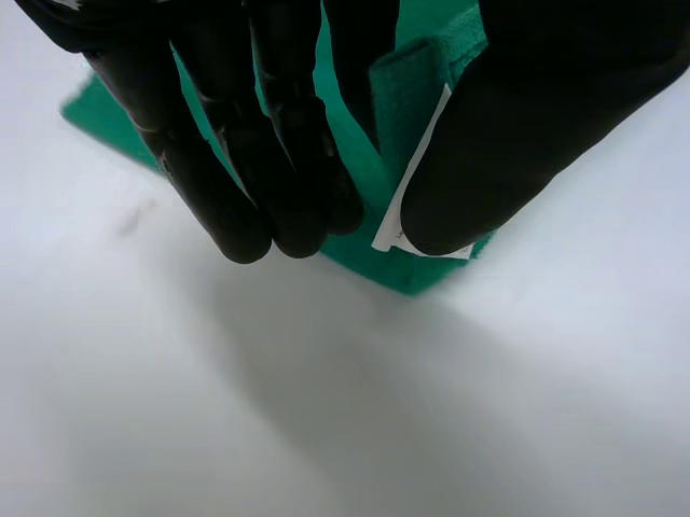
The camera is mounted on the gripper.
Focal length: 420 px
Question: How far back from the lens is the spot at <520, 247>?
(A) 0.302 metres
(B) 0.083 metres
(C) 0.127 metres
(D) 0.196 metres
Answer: (D) 0.196 metres

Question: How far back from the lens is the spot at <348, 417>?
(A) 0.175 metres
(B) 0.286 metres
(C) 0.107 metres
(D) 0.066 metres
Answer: (A) 0.175 metres

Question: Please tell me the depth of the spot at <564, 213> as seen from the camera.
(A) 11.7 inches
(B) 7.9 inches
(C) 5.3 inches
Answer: (B) 7.9 inches

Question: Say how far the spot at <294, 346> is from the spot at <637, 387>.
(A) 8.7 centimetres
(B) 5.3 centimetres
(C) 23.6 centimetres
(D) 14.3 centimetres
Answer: (D) 14.3 centimetres

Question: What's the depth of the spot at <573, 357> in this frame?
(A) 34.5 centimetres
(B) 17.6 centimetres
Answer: (B) 17.6 centimetres

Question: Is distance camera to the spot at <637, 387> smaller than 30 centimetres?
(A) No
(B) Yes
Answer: (B) Yes

